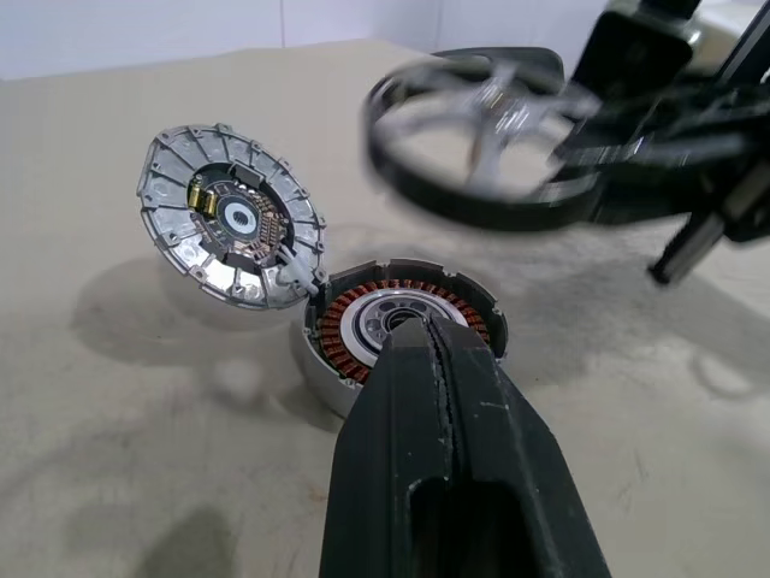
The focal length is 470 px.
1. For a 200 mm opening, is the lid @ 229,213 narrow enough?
Yes.
